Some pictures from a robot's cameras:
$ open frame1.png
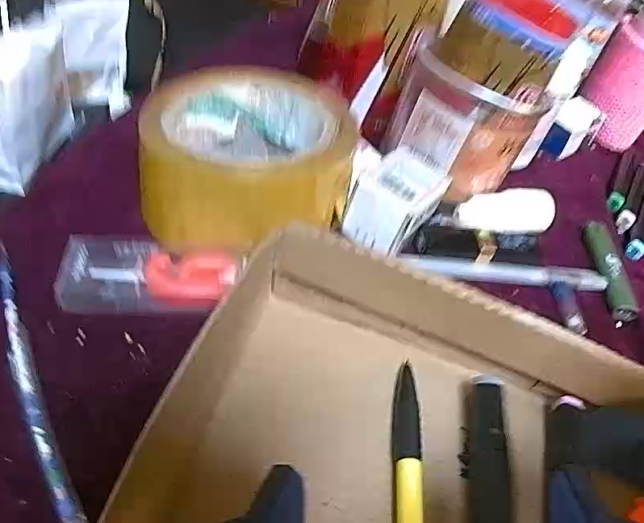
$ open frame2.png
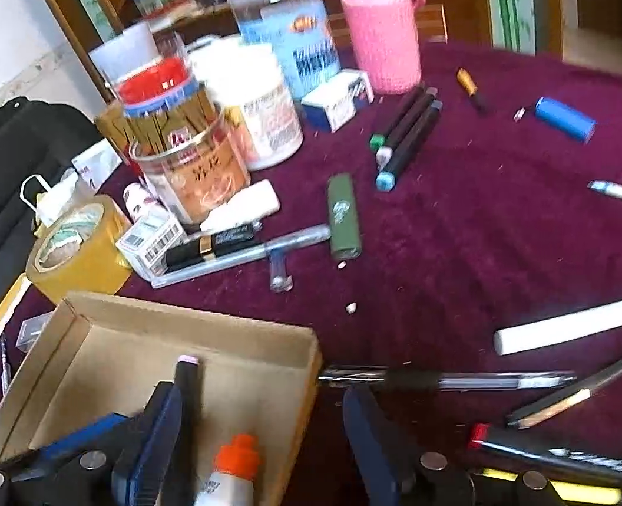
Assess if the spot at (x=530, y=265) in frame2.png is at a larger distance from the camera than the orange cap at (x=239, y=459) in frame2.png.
Yes.

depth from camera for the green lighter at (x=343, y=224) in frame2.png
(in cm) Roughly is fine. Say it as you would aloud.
Twenty-six centimetres.

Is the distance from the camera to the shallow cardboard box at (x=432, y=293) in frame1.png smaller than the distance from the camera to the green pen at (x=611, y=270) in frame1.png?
Yes.

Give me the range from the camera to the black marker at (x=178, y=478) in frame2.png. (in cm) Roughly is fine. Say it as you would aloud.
Fifteen centimetres.

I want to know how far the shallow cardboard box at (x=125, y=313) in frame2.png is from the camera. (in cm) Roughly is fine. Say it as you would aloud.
Twenty-two centimetres.

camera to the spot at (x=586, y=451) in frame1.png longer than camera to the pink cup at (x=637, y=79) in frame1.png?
No.

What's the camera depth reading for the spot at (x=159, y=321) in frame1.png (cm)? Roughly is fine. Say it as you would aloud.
Twenty centimetres.

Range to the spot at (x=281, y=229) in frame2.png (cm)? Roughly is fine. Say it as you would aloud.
Twenty-eight centimetres.

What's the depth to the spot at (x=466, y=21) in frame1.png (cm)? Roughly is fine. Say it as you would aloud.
Twenty-three centimetres.

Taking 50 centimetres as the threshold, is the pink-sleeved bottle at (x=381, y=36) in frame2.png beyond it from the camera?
No.

